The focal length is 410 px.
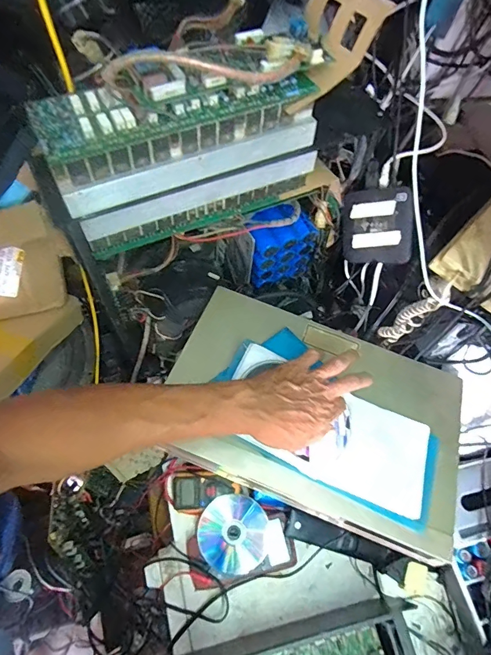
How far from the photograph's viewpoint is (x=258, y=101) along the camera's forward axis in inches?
18.35

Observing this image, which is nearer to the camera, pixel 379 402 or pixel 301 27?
pixel 301 27

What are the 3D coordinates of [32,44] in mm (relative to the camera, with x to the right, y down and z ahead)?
(-291, -387, 562)

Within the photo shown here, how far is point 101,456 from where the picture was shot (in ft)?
1.232

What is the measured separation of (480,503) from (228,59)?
71.3 centimetres

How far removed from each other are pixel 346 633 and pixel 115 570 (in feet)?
2.161

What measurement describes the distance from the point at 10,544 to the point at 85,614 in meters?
0.260

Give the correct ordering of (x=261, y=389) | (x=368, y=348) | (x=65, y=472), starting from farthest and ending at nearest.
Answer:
(x=368, y=348) → (x=261, y=389) → (x=65, y=472)

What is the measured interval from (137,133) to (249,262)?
1.004 feet

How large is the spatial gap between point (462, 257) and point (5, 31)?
25.19 inches

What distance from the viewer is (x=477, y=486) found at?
66.4 centimetres

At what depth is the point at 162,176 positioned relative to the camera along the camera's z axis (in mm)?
477

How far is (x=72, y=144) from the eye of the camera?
418 mm

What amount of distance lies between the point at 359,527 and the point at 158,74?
567 mm

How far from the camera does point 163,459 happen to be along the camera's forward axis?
2.377 ft

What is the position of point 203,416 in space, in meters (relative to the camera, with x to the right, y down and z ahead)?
(-0.042, 0.089, 0.412)

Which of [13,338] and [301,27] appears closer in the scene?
[301,27]

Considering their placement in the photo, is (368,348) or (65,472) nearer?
(65,472)

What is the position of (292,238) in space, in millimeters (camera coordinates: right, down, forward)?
(76, -146, 671)

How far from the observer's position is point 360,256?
2.076ft

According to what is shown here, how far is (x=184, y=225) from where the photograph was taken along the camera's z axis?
56.4cm

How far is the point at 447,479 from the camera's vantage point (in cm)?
54.5

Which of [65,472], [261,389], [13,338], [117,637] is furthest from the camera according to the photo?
[117,637]
